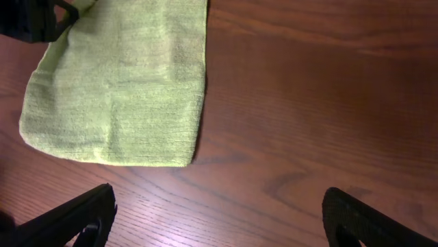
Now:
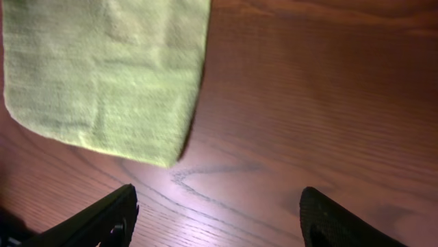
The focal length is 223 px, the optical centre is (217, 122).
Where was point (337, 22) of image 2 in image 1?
[306, 43]
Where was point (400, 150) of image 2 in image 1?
[358, 141]
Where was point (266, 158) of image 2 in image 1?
[251, 150]
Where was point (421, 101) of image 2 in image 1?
[371, 103]
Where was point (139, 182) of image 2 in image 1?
[136, 174]
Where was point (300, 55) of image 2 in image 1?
[278, 66]
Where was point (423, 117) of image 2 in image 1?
[373, 115]
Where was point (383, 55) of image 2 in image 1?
[341, 68]
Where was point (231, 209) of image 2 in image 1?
[220, 196]
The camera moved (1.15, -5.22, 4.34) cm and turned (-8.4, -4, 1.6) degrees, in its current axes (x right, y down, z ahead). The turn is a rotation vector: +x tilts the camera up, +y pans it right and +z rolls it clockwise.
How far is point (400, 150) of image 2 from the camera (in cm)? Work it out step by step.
In image 1: (358, 141)
Lens distortion: small
Corrected for the turn = (358, 141) rotated by (8.4, 4, -1.6) degrees = (381, 104)
Disparity in y = 104 - 150 = -46 px
Pixels from centre = 104 - 122 = -18 px
Depth = (focal length × move down - pixels from centre × move ahead) / disparity = (223 × (-5.22) - (-18) × 4.34) / (-46) = (-1164.06 - (-78.12)) / (-46) = -1085.94 / (-46) = 23.6 cm
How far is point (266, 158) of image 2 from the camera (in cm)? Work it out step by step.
In image 1: (251, 150)
Lens distortion: small
Corrected for the turn = (251, 150) rotated by (8.4, 4, -1.6) degrees = (267, 116)
Disparity in y = 116 - 158 = -42 px
Pixels from centre = 116 - 122 = -6 px
Depth = (focal length × move down - pixels from centre × move ahead) / disparity = (223 × (-5.22) - (-6) × 4.34) / (-42) = (-1164.06 - (-26.04)) / (-42) = -1138.02 / (-42) = 27.1 cm
